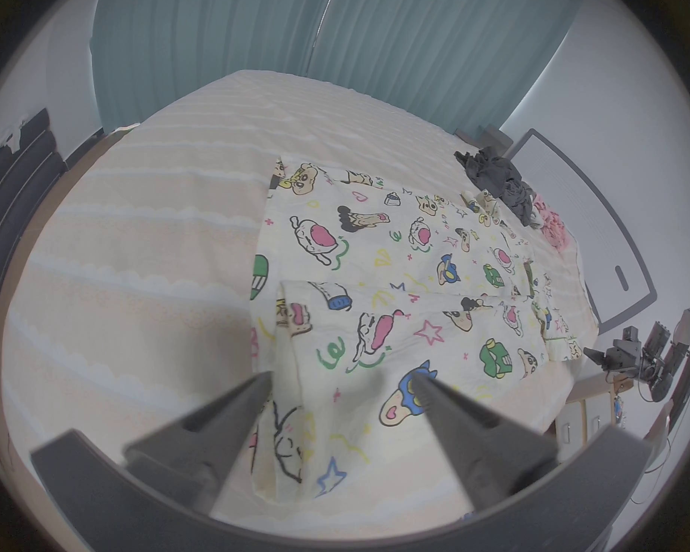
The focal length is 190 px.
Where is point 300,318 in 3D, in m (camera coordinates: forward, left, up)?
(0.119, 0.028, -0.027)

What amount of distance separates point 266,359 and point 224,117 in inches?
17.41

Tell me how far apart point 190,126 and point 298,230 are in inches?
13.12

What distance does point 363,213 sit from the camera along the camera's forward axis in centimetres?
22.3

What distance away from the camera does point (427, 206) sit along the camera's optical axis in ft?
0.93

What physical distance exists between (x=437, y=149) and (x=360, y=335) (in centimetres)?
74.1

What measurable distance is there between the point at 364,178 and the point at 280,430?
29.0 centimetres

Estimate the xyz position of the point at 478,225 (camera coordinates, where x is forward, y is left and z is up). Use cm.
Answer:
(32.3, -25.7, 9.7)

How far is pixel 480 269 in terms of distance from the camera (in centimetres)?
26.1

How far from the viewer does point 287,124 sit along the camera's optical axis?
30.9 centimetres

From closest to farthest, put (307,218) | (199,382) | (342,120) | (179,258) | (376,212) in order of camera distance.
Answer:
1. (199,382)
2. (179,258)
3. (307,218)
4. (376,212)
5. (342,120)

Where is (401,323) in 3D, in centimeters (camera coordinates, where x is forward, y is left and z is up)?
(14.9, -4.5, -3.8)

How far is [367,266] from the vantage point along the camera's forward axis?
0.18m

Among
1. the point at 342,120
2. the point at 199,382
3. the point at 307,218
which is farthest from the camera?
the point at 342,120

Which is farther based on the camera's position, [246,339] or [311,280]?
[311,280]

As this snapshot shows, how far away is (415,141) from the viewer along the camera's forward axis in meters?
0.53

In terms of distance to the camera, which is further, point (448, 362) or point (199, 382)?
point (448, 362)

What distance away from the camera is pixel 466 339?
0.538 ft

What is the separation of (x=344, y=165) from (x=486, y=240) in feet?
0.98

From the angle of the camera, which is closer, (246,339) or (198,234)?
(246,339)

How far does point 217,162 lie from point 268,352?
24.6 centimetres

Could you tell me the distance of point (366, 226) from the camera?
0.21m

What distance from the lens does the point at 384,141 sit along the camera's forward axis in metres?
0.41
